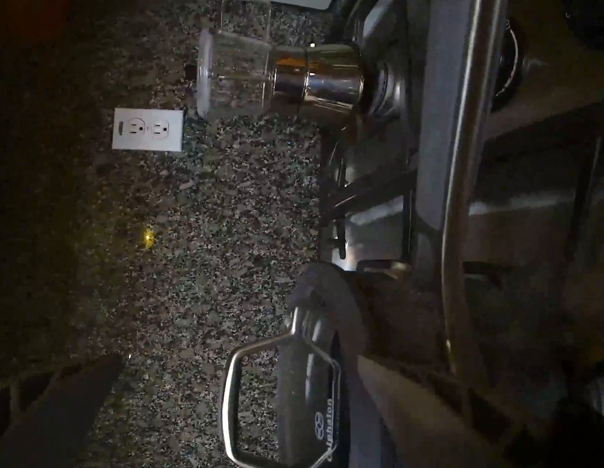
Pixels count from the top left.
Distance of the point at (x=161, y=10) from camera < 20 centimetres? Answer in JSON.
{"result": false}
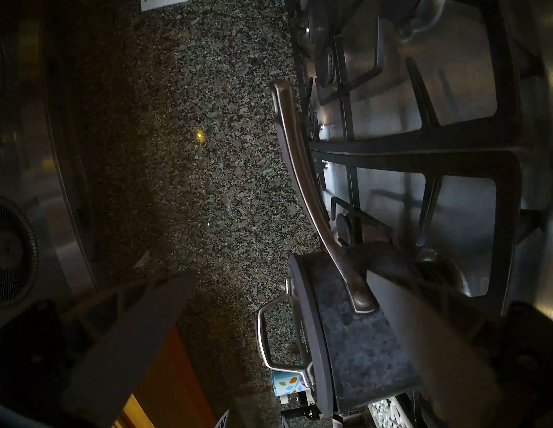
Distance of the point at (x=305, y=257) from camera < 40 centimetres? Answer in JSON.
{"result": true}
